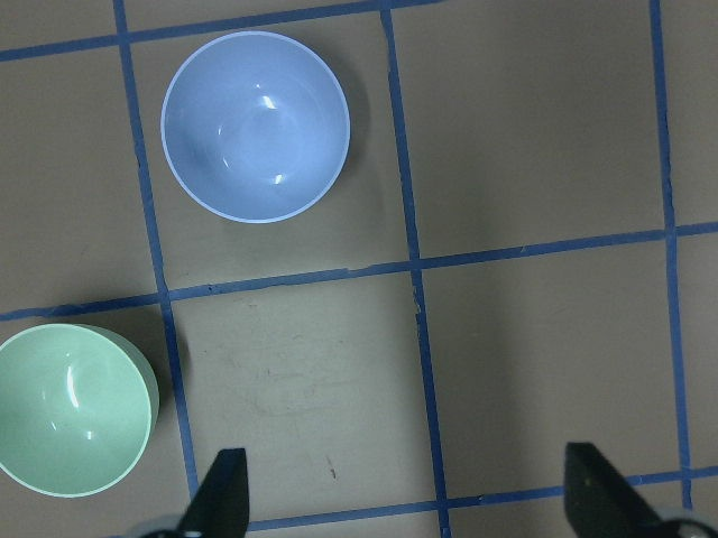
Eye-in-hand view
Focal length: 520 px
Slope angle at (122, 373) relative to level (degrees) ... 8
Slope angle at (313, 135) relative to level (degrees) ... 40
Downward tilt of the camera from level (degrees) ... 85
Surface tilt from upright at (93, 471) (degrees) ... 23
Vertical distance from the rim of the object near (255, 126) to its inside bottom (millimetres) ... 59
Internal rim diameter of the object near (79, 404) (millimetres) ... 143
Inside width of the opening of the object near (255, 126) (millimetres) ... 141
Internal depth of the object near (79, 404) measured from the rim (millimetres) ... 62
